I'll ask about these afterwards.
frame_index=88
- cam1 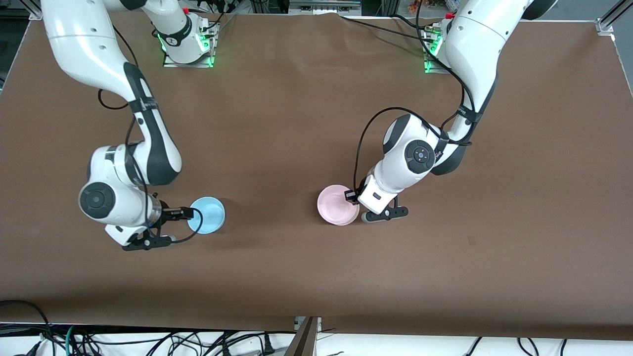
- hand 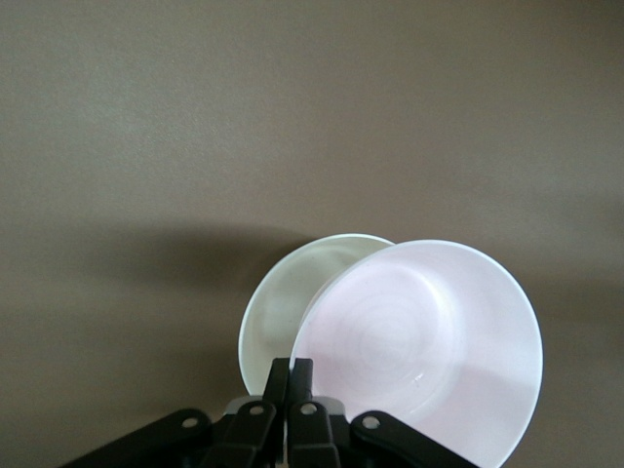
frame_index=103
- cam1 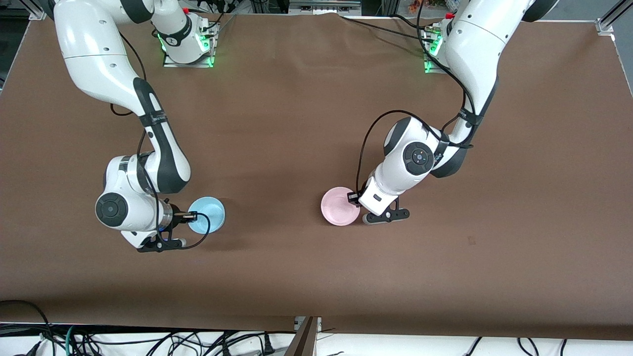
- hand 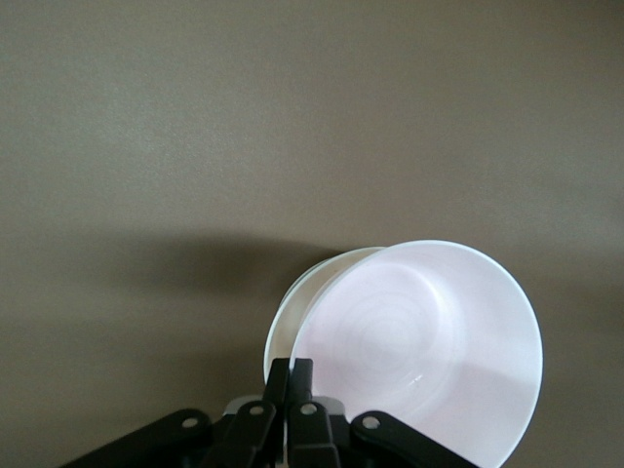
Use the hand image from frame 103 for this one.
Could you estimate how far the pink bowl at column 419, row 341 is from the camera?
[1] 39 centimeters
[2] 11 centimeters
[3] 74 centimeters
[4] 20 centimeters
[4] 20 centimeters
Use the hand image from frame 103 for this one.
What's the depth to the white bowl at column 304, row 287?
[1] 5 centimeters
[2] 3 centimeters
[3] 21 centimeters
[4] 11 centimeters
[3] 21 centimeters
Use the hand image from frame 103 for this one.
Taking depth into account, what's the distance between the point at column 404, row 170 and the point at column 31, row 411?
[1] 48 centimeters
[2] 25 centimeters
[2] 25 centimeters
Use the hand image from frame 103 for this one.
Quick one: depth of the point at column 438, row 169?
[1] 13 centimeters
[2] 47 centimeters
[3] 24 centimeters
[3] 24 centimeters
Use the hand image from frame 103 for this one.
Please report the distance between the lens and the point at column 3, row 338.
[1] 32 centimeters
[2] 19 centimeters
[2] 19 centimeters
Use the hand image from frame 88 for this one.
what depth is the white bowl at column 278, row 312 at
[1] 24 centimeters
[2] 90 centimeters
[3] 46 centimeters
[1] 24 centimeters
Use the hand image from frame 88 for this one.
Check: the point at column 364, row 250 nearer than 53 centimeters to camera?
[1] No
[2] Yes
[2] Yes
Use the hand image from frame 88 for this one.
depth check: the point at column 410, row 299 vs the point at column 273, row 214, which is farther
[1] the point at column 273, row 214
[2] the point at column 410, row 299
[1] the point at column 273, row 214
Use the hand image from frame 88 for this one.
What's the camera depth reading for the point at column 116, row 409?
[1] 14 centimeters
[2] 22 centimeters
[2] 22 centimeters
